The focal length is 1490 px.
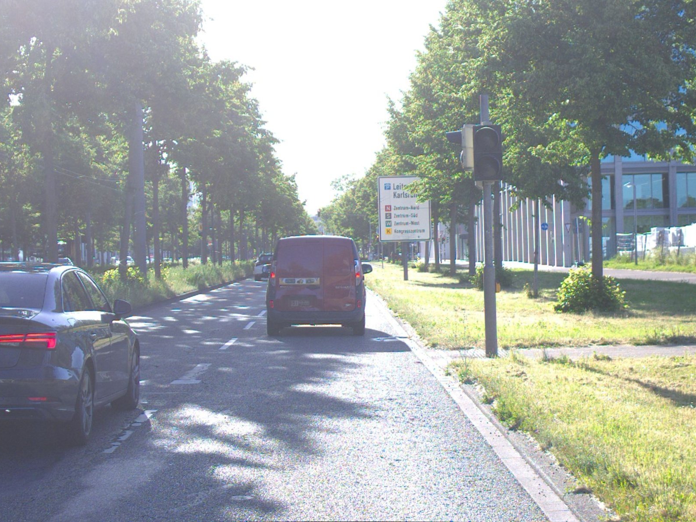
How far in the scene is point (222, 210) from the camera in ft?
239

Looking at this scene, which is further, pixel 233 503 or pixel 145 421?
pixel 145 421

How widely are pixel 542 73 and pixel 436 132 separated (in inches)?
1239

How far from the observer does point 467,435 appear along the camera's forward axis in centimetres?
1249

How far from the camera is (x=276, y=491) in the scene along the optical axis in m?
9.64

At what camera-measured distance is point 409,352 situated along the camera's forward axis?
2348 centimetres

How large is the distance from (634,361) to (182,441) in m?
9.16

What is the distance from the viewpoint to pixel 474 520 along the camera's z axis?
8.54 meters

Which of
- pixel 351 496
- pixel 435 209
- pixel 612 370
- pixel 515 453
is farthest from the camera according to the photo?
pixel 435 209

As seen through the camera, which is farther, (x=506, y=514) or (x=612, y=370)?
(x=612, y=370)

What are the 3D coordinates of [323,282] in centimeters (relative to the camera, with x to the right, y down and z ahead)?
(-42, 37, 2539)

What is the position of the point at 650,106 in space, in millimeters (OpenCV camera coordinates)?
(6173, -3125, 30374)

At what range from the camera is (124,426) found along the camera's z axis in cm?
1321

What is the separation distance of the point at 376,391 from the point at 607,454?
6733 mm

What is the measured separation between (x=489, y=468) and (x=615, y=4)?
21302mm

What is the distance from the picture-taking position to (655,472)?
30.7 feet

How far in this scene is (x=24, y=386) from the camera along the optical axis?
32.6 ft

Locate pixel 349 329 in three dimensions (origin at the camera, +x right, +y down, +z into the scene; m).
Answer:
(0.02, 1.17, 25.60)

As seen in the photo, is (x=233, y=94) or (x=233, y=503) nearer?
(x=233, y=503)

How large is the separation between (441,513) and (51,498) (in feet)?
8.10

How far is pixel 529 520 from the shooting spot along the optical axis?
8535mm

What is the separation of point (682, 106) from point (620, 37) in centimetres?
242

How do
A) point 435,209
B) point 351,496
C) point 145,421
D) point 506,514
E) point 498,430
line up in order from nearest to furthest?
1. point 506,514
2. point 351,496
3. point 498,430
4. point 145,421
5. point 435,209
